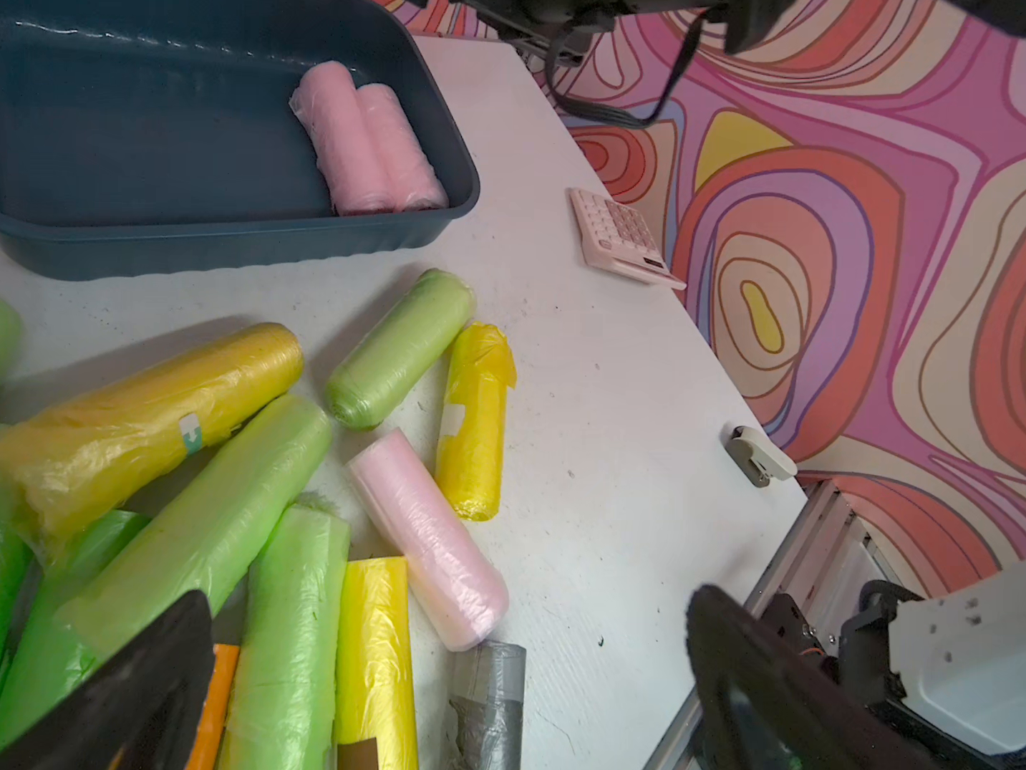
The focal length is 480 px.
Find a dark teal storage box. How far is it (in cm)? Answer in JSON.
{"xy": [110, 62], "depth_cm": 38.4}
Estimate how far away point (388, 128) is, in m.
0.45
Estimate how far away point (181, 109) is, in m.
0.40
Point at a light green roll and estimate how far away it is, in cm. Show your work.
Pixel: (196, 549)
Endpoints: (174, 498), (246, 570)
Span in the image = √((246 - 174)² + (570 - 498)²) = 102 px
Actual span ≈ 4.9 cm
Distance from the camera = focal length × actual span / span in the image = 480 × 4.9 / 102 = 23.1 cm
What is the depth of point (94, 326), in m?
0.30
